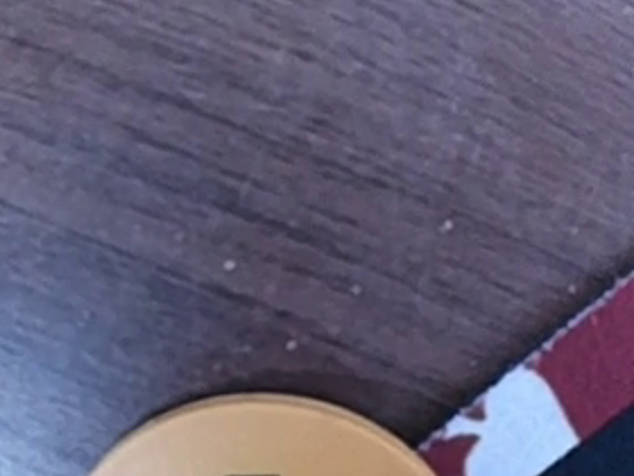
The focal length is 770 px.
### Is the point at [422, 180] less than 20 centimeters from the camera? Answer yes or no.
yes

